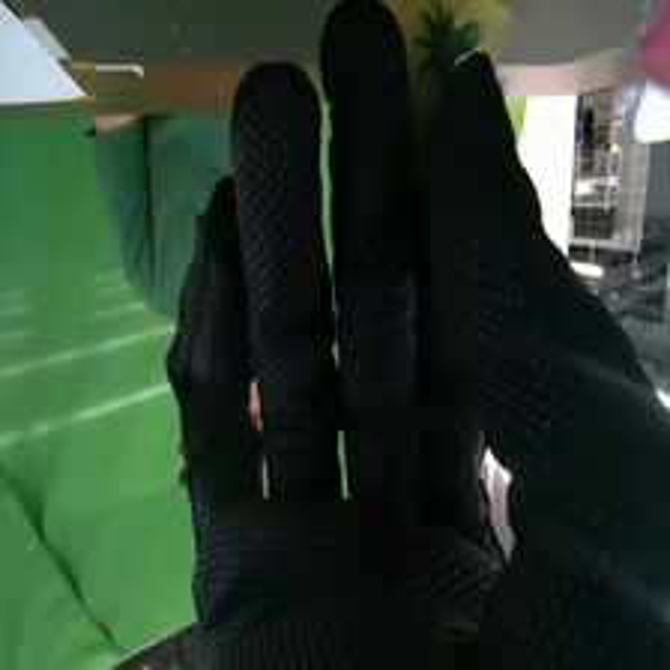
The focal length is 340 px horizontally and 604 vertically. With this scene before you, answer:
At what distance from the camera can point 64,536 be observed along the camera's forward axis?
0.98 meters

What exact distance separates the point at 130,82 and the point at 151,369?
3.062 feet

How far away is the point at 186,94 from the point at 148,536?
42.14 inches

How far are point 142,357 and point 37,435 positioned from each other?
279 mm

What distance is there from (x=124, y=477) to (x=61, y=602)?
0.27 meters

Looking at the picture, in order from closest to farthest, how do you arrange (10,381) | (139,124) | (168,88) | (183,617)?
(168,88) → (139,124) → (10,381) → (183,617)

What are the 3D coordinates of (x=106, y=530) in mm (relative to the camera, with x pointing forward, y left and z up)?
(1021, 707, -340)

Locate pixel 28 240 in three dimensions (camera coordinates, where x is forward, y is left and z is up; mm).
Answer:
(881, 814, 136)

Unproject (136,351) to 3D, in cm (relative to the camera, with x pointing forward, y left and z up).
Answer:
(100.1, 60.2, -3.1)

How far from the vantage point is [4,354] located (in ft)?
2.87

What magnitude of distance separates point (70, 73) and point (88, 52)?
0.03 meters

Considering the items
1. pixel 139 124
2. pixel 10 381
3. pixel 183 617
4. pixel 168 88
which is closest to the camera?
pixel 168 88

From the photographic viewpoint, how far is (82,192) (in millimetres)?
918

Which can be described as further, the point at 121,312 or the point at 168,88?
the point at 121,312

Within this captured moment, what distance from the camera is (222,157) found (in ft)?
2.20

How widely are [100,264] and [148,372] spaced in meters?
0.21

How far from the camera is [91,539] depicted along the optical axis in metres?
1.01

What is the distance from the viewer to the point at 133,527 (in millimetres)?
1053

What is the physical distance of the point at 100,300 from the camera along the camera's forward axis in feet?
3.12

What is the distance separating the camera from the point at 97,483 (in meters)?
0.99

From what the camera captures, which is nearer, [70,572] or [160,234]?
[160,234]

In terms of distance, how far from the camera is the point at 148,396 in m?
1.03
